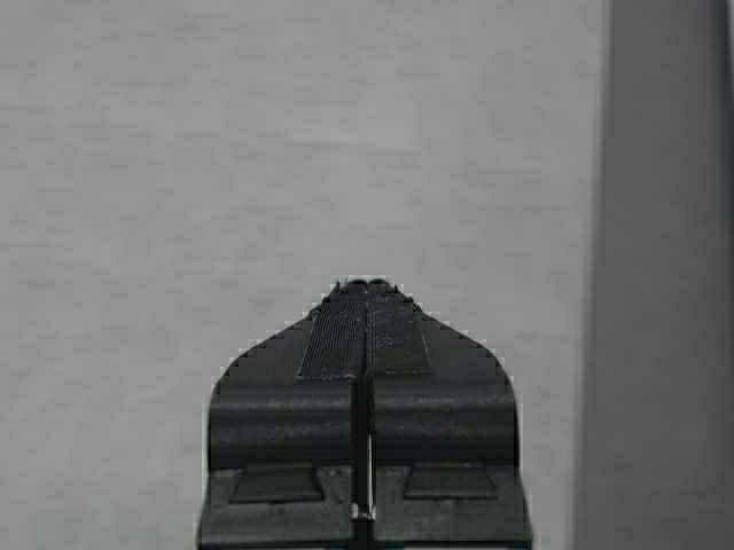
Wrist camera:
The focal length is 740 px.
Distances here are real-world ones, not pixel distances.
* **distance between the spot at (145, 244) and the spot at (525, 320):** 0.614 m
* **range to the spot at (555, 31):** 1.440 m
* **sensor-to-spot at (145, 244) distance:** 1.185 m
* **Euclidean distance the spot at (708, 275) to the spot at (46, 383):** 0.991 m
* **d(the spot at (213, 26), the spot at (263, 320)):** 0.702 m
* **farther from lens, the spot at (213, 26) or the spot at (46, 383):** the spot at (213, 26)
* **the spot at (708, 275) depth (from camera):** 1.117 m
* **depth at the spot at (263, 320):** 1.099 m
